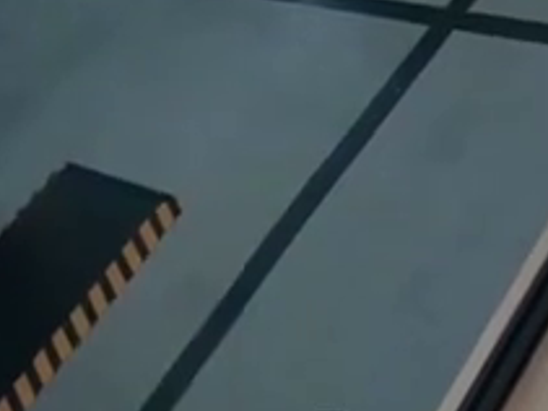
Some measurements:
point (55,11) distance to camera (m) ... 3.1
point (341,71) distance to camera (m) ... 2.3
point (61,74) distance to camera (m) ... 2.9
point (35,53) distance to camera (m) ... 3.0
point (68,87) distance to camera (m) ... 2.8
point (263,336) distance to camera (m) ... 1.8
distance between point (68,87) and point (55,11) (m) ... 0.5
camera range to point (136,79) (m) ... 2.7
